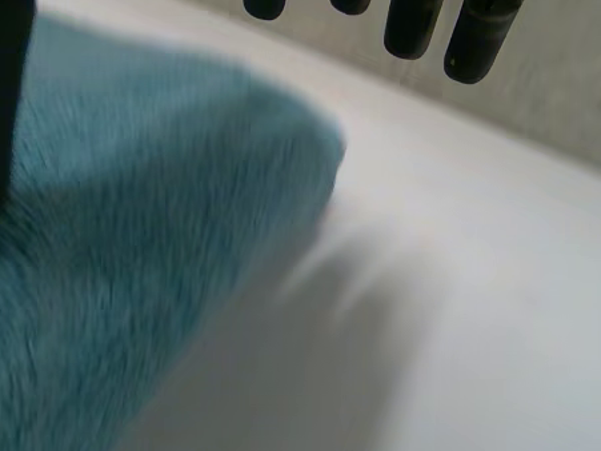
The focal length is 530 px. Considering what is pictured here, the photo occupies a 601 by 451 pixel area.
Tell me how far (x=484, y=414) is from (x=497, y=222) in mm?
185

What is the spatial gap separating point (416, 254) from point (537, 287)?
9.0 centimetres

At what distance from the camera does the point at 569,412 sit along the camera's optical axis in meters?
0.330

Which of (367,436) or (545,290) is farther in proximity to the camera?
(545,290)

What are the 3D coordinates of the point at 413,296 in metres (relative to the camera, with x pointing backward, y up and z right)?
(-0.373, -0.048, 0.077)

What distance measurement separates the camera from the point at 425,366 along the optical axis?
1.094 ft

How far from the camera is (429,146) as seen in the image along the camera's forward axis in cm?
52.7

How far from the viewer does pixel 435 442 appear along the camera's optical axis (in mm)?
299

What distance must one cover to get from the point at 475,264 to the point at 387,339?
0.361 feet

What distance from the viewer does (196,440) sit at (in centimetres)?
26.8

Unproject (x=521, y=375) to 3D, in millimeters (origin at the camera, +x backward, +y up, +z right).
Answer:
(-343, -92, 135)

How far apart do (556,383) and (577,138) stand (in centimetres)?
30.5

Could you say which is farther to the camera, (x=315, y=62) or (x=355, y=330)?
(x=315, y=62)

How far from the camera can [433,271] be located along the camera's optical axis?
0.394 meters

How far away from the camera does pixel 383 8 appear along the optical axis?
59.6cm

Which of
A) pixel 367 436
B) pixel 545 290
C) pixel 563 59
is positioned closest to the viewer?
pixel 367 436

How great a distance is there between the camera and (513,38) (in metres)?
0.548
